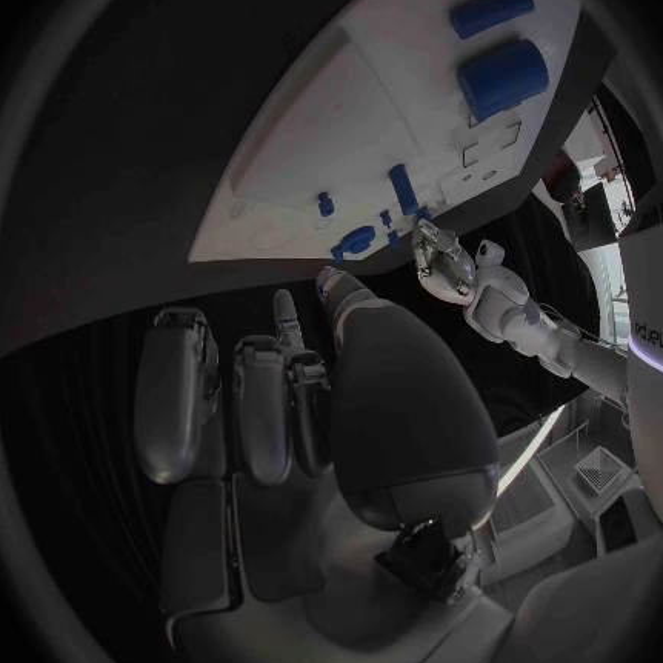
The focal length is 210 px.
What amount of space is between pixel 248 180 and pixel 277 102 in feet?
0.149

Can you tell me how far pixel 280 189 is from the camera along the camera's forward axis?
139 mm

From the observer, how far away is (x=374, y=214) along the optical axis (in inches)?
10.91

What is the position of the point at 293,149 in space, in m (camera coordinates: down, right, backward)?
(-0.090, -0.025, -0.108)

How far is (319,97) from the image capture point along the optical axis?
3.17 inches

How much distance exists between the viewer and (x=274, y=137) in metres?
0.094

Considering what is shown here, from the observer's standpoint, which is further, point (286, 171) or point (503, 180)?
point (503, 180)

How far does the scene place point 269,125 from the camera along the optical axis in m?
0.091

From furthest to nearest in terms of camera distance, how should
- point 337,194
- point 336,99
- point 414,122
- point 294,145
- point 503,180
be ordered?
1. point 503,180
2. point 337,194
3. point 414,122
4. point 294,145
5. point 336,99

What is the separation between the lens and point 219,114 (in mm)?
82

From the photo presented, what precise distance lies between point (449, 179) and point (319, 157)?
0.201 m

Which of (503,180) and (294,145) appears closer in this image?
(294,145)

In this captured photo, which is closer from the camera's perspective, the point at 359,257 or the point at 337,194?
the point at 337,194

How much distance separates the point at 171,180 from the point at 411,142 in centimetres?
18.2

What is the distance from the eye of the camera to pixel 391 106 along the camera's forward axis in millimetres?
97

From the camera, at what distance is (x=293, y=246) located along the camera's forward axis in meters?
0.279

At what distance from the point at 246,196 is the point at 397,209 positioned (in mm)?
233

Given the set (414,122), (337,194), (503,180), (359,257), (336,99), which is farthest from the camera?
(359,257)

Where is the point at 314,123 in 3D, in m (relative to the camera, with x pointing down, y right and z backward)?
(-0.096, -0.011, -0.095)

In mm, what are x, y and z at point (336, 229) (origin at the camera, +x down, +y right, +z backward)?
(-116, 6, -281)

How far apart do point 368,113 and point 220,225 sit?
0.475ft

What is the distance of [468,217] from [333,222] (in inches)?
16.89

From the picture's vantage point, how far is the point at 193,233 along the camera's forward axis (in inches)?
6.39
